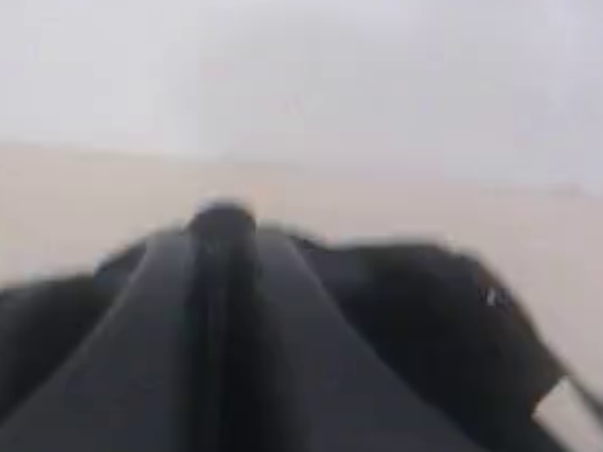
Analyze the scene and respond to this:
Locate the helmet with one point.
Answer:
(453,330)

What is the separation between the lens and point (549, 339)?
0.624 metres

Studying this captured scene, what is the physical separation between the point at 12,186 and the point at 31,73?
0.079m

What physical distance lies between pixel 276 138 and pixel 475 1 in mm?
161

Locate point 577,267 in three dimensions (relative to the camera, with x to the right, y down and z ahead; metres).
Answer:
(0.170, 0.024, 0.693)

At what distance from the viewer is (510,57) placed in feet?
2.388

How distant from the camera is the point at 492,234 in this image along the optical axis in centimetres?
70.6

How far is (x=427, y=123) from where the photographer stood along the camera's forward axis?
0.744 m

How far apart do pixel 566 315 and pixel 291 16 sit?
9.66 inches

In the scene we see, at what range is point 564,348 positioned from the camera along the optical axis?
2.037 feet

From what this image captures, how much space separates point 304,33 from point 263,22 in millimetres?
29

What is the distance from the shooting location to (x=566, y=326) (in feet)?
2.090

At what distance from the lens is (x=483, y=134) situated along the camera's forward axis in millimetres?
758

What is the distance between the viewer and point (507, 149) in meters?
0.765

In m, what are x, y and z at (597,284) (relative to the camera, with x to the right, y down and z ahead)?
(0.178, 0.034, 0.680)
